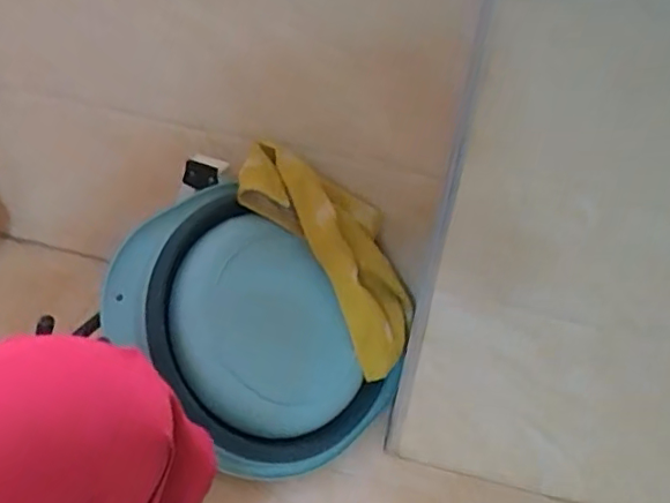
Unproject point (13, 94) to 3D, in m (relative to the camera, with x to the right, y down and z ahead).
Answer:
(-0.489, -0.240, 0.997)

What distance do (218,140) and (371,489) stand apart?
1.651 ft

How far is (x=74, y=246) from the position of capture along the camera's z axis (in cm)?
112.5

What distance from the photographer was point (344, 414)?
83.8 centimetres

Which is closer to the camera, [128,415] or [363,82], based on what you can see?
[128,415]

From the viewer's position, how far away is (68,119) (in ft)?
3.255

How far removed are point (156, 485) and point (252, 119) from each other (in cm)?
77.1

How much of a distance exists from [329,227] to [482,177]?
0.782 feet

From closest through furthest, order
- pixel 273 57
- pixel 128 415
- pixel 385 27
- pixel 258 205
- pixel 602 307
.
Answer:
pixel 128 415 < pixel 602 307 < pixel 385 27 < pixel 258 205 < pixel 273 57

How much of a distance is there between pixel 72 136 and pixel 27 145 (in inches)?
3.79

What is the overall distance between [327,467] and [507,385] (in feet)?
0.825

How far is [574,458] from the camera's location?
0.786 meters

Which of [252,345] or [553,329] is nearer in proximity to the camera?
[553,329]

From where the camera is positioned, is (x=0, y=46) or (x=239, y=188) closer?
(x=239, y=188)

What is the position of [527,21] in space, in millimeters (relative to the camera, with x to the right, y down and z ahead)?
(140, -168, 478)

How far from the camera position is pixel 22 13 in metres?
0.927

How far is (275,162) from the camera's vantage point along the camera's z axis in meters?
0.809

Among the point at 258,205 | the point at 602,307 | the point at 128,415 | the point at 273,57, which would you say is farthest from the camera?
the point at 273,57

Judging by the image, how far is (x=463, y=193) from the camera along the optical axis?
2.103 feet

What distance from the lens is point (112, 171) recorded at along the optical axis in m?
1.022

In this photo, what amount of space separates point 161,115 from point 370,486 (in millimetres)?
573

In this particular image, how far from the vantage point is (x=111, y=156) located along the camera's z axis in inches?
39.62

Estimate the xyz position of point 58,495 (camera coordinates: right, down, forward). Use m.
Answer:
(-0.132, 0.117, 0.314)
